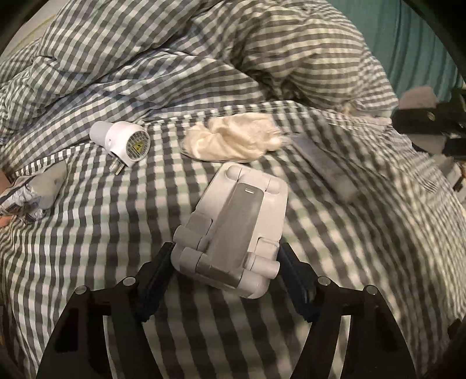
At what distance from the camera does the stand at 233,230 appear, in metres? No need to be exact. 0.11 metres
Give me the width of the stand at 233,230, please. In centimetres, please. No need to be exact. 6 centimetres
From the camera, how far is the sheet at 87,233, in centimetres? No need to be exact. 12 centimetres
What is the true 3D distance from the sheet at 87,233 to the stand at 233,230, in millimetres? 124 millimetres
